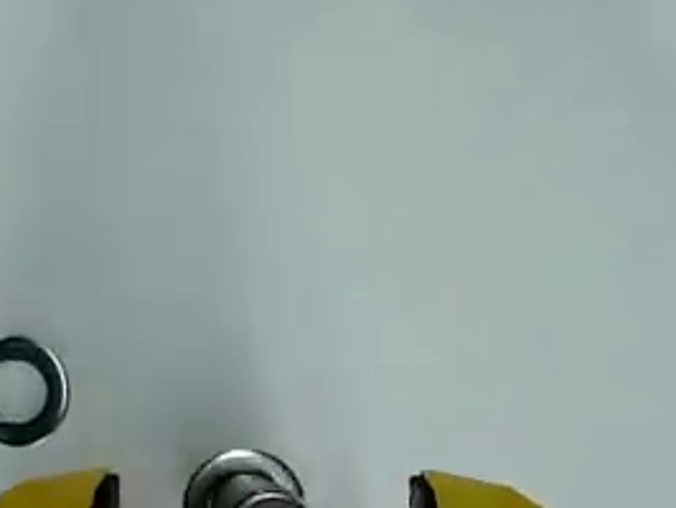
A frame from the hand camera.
Work out how far the spot at pixel (522,62) is from the camera's viewpoint.
[A] 147 mm [B] 471 mm [C] 263 mm
=> C
For this image, determine the depth of the spot at pixel (644,262).
[A] 239 mm [B] 153 mm
=> A
How far off is the spot at pixel (364,481) from whoever took this picture?
[A] 171 mm [B] 288 mm [C] 102 mm
=> A
Along the viewing direction, how far away is the spot at pixel (349,118)?
[A] 105 mm [B] 220 mm
=> B
distance from camera to the spot at pixel (113,443)?
[A] 273 mm [B] 154 mm
=> B
Depth reading at the spot at pixel (74,298)?
[A] 293 mm [B] 517 mm [C] 166 mm
=> C
Please tell me the depth of the spot at pixel (651,16) as seen from the camera.
[A] 334 mm [B] 131 mm [C] 535 mm [D] 209 mm
=> A
How far is the spot at pixel (364,481) located from the spot at pixel (113,443)?
[A] 44 mm [B] 84 mm [C] 23 mm
=> B
